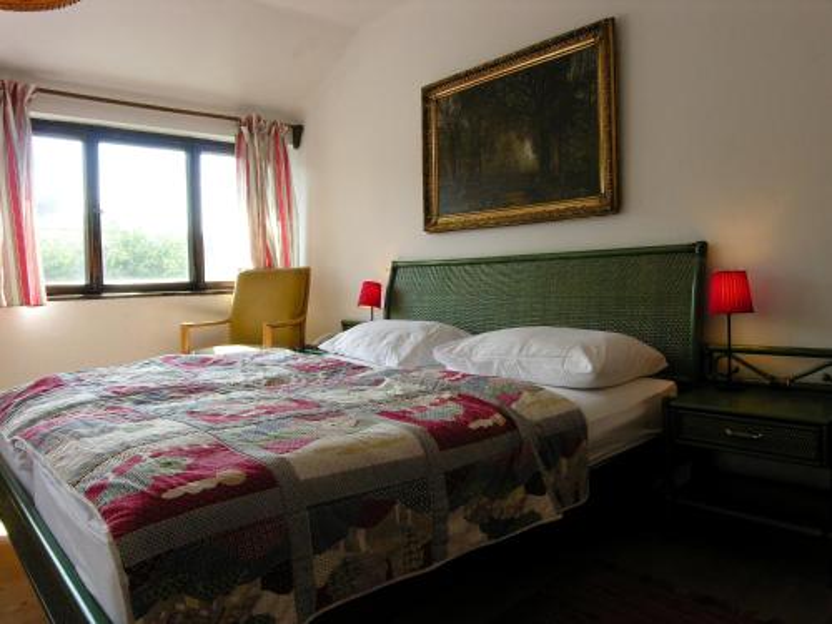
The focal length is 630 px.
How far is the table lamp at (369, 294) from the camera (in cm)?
394.7
